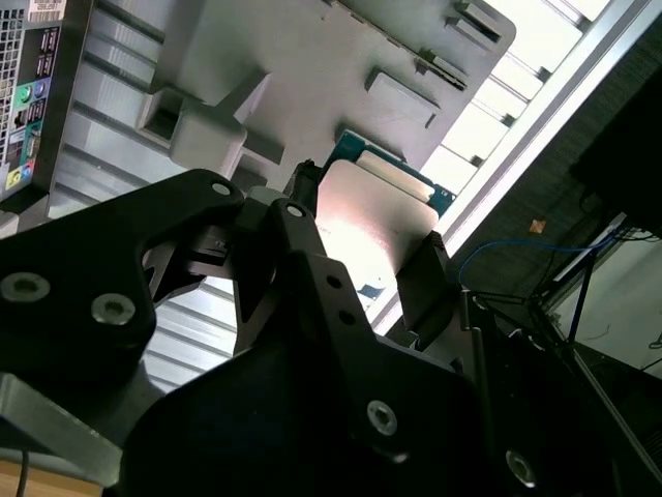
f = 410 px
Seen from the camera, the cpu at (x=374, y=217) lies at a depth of 152 millimeters.
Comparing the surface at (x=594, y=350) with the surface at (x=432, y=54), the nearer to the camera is the surface at (x=432, y=54).
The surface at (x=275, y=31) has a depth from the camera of 286 millimeters.
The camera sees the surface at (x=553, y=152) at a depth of 1178 millimeters.
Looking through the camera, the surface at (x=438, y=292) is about 131 millimeters away.
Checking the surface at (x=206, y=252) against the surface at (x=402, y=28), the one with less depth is the surface at (x=206, y=252).
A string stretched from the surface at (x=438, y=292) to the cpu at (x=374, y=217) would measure 37 millimeters.
